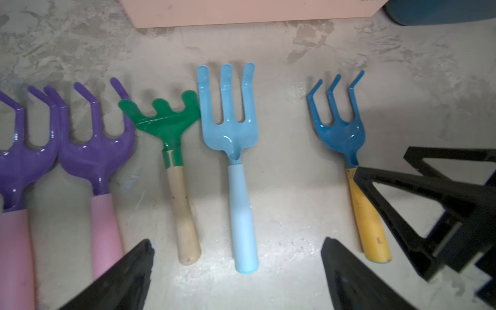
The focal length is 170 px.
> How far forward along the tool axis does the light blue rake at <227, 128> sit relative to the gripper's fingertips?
12.8 cm
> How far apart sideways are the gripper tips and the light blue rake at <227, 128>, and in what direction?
left: 1.6 cm
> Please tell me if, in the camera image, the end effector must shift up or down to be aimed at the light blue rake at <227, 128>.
up
